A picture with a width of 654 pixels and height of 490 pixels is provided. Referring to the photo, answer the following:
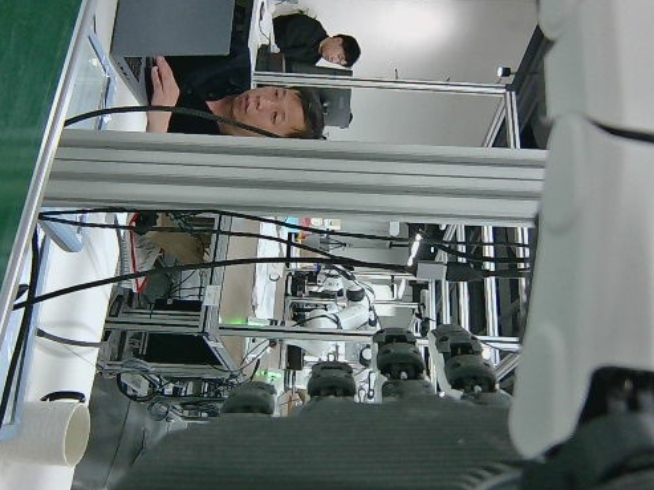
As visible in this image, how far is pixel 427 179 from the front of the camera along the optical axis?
50.7 centimetres

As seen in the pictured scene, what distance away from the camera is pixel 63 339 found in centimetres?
99.3

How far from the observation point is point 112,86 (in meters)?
1.07

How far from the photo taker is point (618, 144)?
146mm

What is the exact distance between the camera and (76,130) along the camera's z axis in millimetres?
526

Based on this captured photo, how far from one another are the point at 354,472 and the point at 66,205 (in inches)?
17.29

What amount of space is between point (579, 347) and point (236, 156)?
40.9 centimetres

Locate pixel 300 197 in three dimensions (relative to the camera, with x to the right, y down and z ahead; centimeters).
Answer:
(-2.2, -3.9, 50.8)

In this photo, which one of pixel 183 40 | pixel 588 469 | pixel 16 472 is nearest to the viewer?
pixel 588 469

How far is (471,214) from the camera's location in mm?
507

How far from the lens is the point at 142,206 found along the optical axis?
0.52 meters

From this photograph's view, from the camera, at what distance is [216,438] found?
0.17 meters

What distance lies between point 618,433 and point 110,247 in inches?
44.46

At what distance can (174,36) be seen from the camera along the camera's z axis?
3.816 ft

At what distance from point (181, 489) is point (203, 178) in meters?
0.39

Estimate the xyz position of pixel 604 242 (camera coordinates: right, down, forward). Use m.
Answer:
(0.065, -0.001, 0.143)

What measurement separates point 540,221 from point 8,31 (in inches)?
10.84

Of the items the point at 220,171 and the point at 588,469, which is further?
the point at 220,171

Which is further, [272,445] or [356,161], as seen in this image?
[356,161]

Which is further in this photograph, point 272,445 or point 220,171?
point 220,171

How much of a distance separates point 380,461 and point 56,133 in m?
0.30

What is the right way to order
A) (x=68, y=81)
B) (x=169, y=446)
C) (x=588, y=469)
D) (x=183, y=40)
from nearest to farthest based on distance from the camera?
(x=588, y=469), (x=169, y=446), (x=68, y=81), (x=183, y=40)

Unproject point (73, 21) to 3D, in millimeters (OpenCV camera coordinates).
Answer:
(-158, -139, 385)
